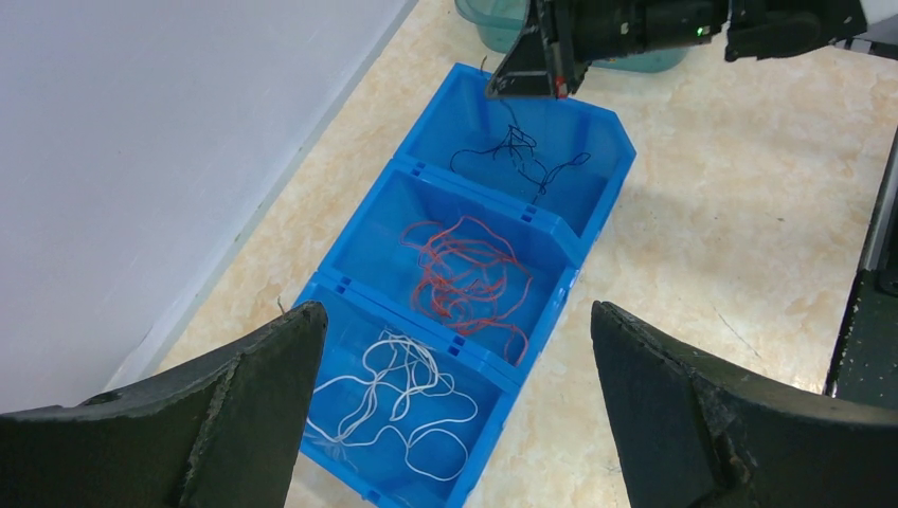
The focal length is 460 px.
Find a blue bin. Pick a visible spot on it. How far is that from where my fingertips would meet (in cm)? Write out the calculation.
Where the fingertips would meet: pixel (456, 313), depth ≈ 14.9 cm
Blue bin: pixel (572, 131), depth ≈ 55.1 cm
Ahead = object depth − fingertip depth = 55.1 − 14.9 = 40.2 cm
Right of the fingertips ≈ 14.0 cm
Down from the fingertips ≈ -16.7 cm
Distance = √(ahead² + right² + down²) = √(40.2² + 14.0² + (-16.7)²) = 45.7 cm
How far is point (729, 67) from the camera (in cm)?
63.0
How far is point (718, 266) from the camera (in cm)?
52.9
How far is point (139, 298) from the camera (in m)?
0.580
